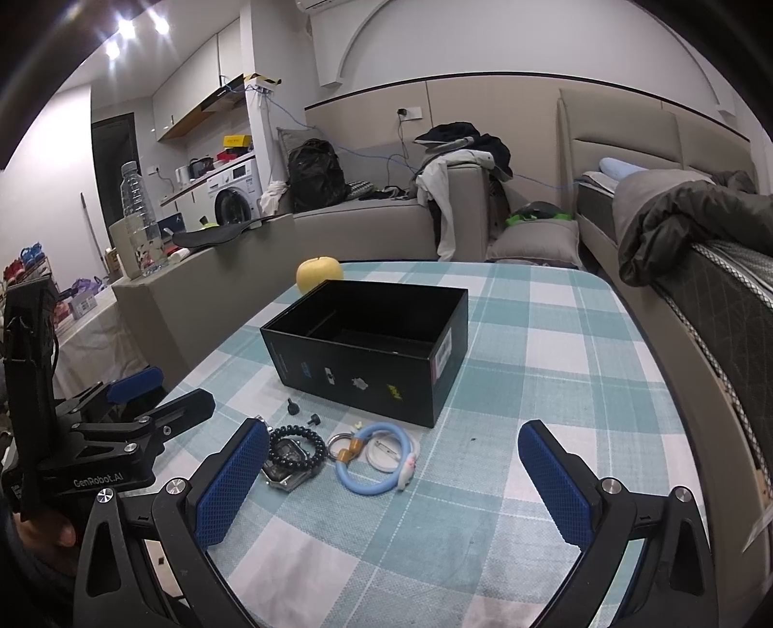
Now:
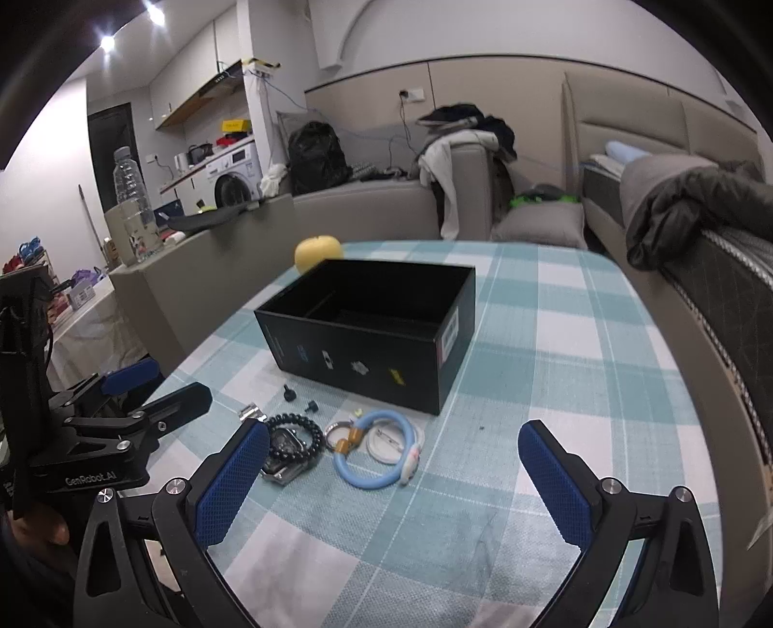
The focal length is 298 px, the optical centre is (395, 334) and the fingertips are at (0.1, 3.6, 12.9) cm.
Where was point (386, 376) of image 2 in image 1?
[384, 391]
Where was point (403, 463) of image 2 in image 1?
[400, 471]
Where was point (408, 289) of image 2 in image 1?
[405, 309]
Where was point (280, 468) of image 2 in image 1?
[285, 475]
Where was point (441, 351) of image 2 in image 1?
[435, 368]
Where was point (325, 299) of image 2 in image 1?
[326, 319]
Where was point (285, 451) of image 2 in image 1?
[290, 460]
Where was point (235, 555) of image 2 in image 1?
[240, 557]
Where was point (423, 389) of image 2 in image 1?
[419, 403]
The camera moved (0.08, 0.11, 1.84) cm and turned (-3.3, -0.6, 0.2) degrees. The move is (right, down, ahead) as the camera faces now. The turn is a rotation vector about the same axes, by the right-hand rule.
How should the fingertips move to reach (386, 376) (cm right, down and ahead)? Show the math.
Match in image 1: (384, 391)
Lens distortion: small
Without the rotation = (384, 391) rotated by (3.3, 0.6, -0.2) degrees = (387, 373)
Disparity in y = 373 − 376 = -3 px, too small to triangulate
Depth ≈ 22.1 cm
Right of the camera = (x − centre x) × depth ÷ focal length = (386 − 395) × 22.1 ÷ 298 = -0.7 cm
Down from the camera = (y − centre y) × depth ÷ focal length = (376 − 334) × 22.1 ÷ 298 = 3.1 cm
From the fingertips = (right, down, depth) − fingertips = (-0.7, 3.1, 22.1) − (0.1, 3.6, 12.9) = (-0.8, -0.5, 9.2) cm
Between the fingers? no
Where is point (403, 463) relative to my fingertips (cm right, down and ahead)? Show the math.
Match in image 1: (400, 471)
Lens distortion: too large to triangulate
Depth ≈ 18.8 cm
Right of the camera ≈ 0.5 cm
Down from the camera ≈ 8.7 cm
From the fingertips = (right, down, depth) − fingertips = (0.5, 8.7, 18.8) − (0.1, 3.6, 12.9) = (0.4, 5.1, 5.9) cm
Between the fingers? no
